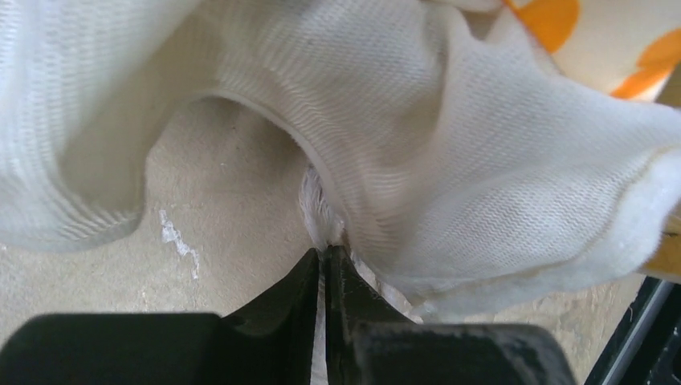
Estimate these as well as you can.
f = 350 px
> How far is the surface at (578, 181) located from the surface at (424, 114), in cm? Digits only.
2.7
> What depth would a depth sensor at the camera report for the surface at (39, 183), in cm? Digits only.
4.3
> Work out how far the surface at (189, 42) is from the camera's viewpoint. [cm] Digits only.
6.0
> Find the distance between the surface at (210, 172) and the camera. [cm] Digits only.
13.9
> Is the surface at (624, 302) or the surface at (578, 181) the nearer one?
surface at (578, 181)
